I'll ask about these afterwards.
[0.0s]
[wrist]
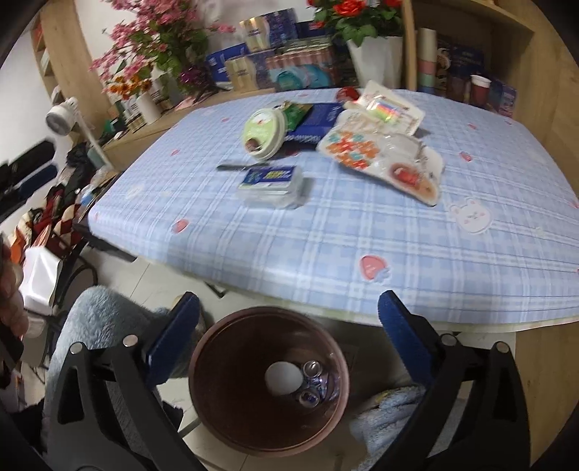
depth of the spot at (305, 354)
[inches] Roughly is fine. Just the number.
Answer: 19
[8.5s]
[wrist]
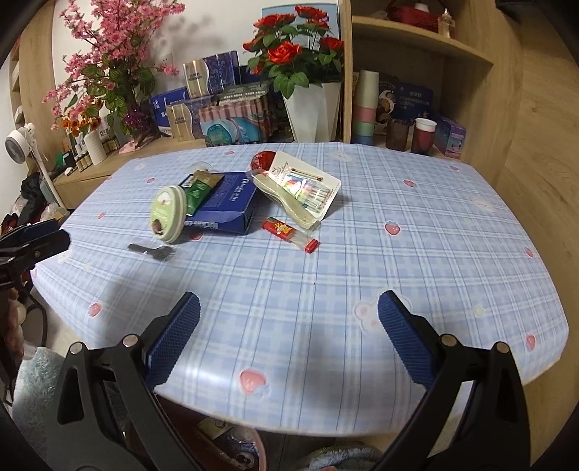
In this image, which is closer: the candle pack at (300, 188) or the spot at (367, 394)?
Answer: spot at (367, 394)
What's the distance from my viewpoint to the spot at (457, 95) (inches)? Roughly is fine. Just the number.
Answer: 19
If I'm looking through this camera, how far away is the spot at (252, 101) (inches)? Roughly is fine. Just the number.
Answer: 21
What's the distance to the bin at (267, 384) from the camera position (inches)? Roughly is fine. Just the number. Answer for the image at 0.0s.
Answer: 17
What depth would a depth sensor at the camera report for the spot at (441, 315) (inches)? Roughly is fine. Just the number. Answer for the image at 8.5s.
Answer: 8
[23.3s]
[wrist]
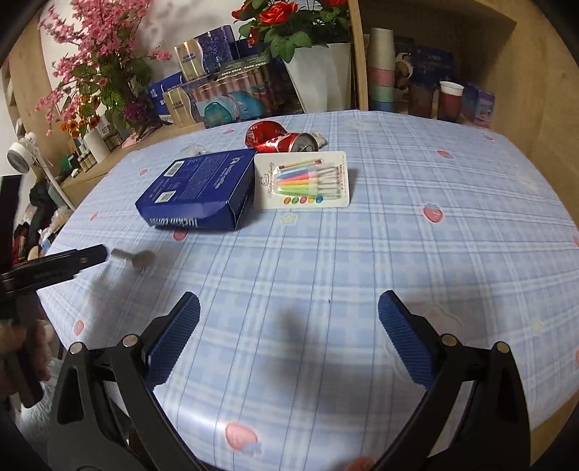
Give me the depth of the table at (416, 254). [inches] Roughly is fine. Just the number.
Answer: 7
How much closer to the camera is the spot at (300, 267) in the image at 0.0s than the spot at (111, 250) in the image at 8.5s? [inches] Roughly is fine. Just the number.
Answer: 4
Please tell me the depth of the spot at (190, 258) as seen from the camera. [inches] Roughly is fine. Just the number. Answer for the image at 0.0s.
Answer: 10
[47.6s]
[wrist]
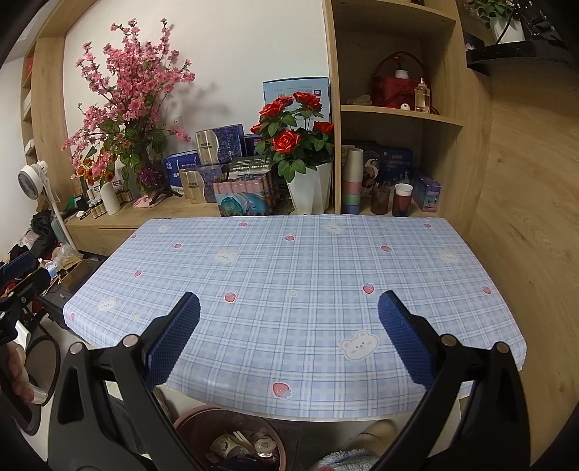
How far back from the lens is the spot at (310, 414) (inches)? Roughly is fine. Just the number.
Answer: 10
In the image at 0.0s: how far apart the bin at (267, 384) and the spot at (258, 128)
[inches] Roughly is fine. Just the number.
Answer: 21
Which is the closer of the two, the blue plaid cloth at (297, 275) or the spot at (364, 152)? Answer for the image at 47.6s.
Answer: blue plaid cloth at (297, 275)
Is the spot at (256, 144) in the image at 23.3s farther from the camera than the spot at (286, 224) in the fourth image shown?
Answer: no
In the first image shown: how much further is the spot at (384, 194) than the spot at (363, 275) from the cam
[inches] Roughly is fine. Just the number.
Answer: 2
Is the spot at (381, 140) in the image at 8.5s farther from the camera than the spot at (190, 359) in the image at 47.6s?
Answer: yes
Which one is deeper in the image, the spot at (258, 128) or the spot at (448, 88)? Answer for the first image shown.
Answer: spot at (448, 88)
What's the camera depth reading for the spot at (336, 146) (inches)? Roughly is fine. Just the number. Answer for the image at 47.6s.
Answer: 24
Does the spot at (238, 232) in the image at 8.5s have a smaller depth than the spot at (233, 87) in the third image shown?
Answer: yes
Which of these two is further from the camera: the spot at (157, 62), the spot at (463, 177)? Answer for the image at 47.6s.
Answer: spot at (157, 62)
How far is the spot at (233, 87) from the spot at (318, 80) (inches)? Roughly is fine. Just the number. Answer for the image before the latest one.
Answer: 8
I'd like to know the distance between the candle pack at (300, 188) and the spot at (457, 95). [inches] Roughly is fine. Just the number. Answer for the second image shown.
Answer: 28
